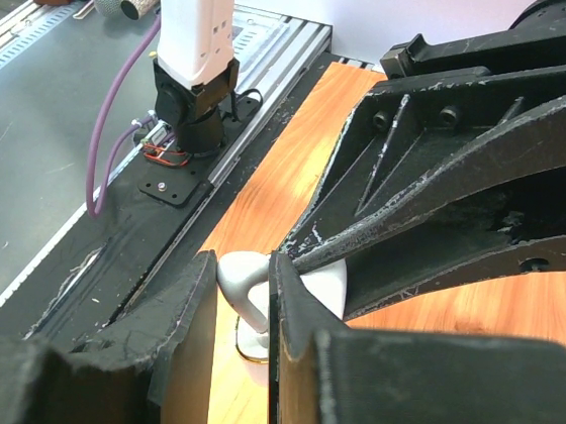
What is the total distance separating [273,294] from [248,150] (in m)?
0.48

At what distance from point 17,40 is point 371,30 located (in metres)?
0.62

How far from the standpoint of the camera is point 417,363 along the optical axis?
1.32 inches

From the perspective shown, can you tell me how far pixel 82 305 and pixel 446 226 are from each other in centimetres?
40.4

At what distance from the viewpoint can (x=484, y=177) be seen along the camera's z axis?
0.13 metres

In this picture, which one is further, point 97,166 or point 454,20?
point 454,20

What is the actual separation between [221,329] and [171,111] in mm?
238

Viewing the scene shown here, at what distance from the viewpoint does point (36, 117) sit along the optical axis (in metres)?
0.62

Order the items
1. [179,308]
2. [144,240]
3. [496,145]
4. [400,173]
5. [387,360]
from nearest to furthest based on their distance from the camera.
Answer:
[387,360], [179,308], [496,145], [400,173], [144,240]

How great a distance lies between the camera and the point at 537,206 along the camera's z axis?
0.495ft

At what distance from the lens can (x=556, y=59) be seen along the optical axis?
134 mm

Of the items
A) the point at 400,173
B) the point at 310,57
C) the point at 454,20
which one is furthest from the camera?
the point at 310,57

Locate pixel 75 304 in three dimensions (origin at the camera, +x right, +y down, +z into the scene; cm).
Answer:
(-22.2, 9.9, 44.7)

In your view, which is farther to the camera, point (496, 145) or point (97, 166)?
point (97, 166)

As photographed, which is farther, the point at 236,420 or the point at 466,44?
the point at 236,420

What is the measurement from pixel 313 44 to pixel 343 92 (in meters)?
0.12

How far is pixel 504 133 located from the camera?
121 mm

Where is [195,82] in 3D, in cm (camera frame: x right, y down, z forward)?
(-8.5, -12.6, 41.7)

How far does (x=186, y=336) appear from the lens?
80 mm

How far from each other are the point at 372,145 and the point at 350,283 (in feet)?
0.18

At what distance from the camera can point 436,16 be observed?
2.055ft

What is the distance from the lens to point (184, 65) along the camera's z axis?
0.41 m

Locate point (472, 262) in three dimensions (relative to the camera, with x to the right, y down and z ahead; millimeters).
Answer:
(64, 17, 151)
